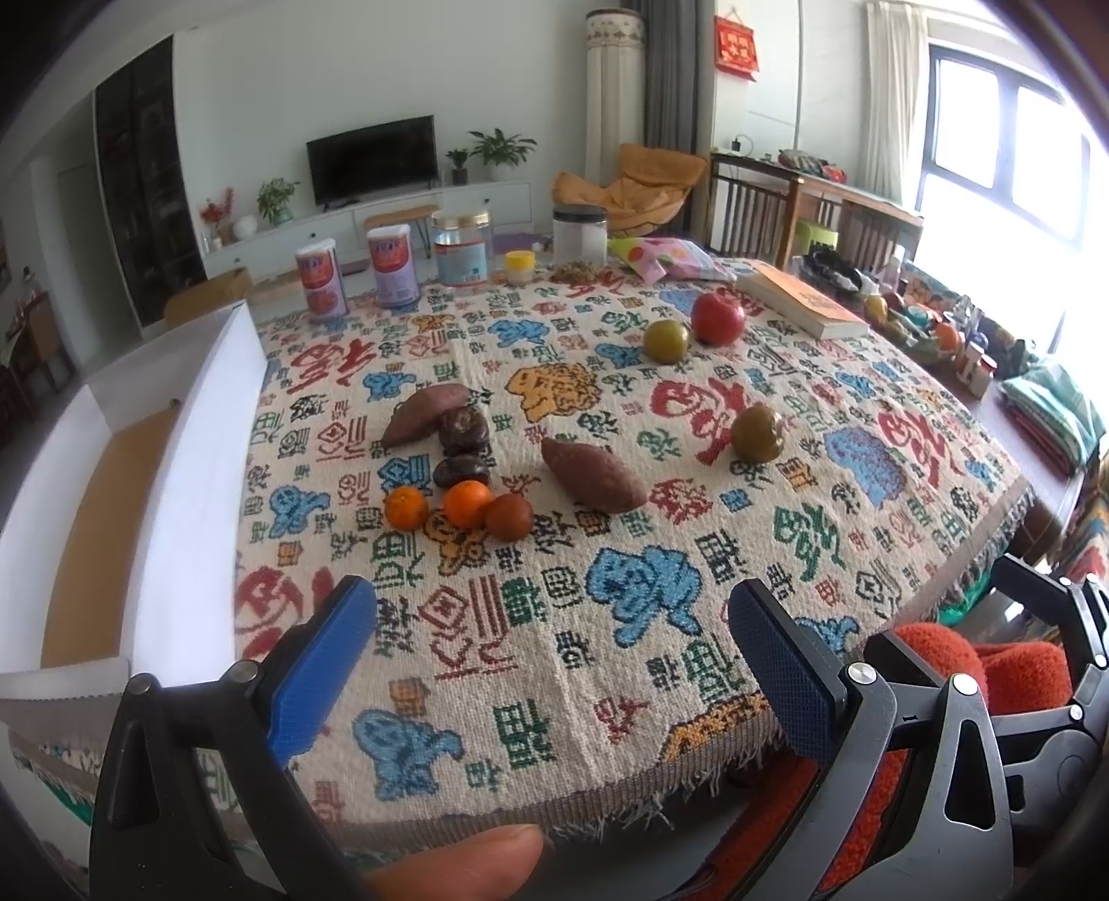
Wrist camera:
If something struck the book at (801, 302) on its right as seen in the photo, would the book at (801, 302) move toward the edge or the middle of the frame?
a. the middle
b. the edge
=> a. the middle
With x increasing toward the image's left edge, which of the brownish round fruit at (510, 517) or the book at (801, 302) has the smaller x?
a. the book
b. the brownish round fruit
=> a. the book
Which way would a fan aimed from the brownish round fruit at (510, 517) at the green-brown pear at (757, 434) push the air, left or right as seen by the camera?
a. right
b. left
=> a. right
